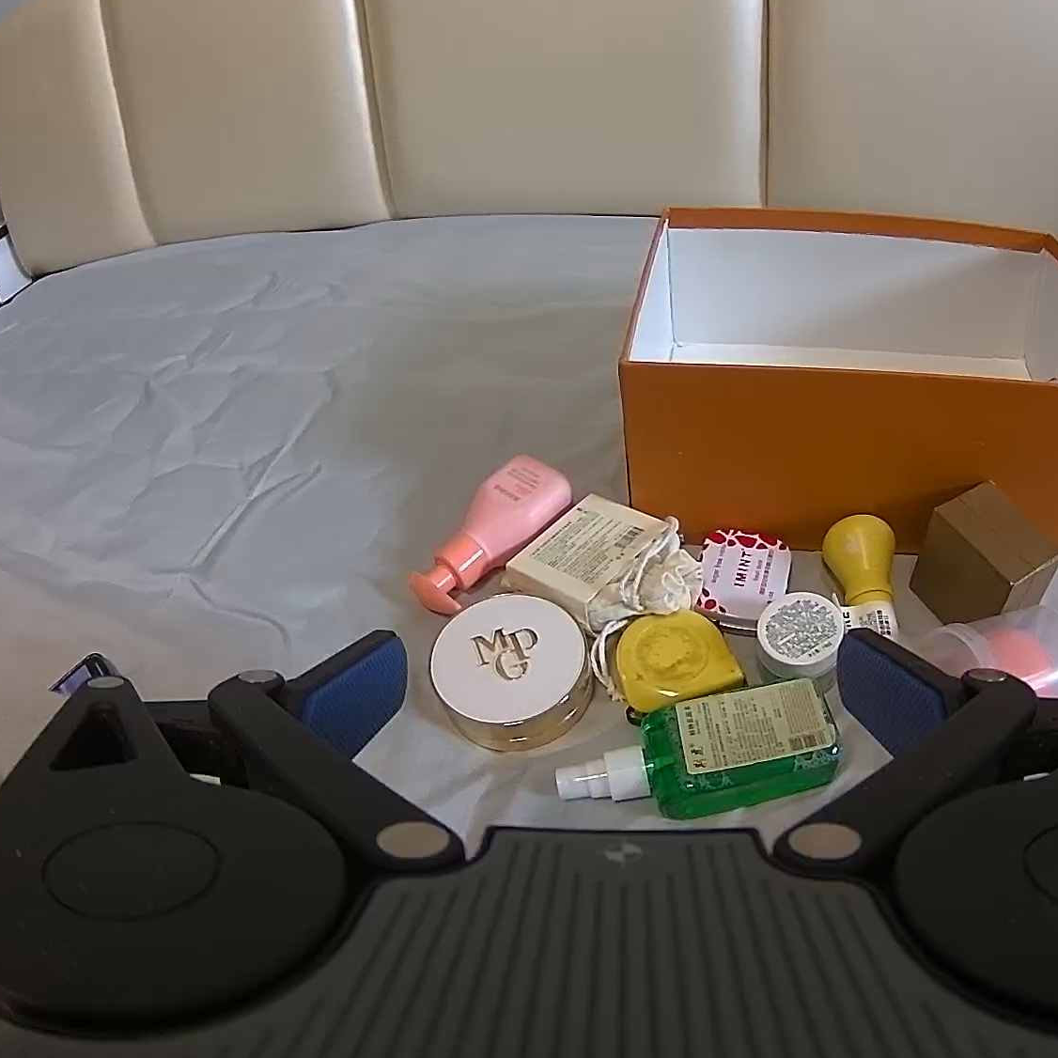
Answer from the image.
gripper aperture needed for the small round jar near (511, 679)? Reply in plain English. The span of the small round jar near (511, 679) from edge to edge is 69 millimeters.
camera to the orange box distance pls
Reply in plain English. The orange box is at a depth of 298 millimeters.
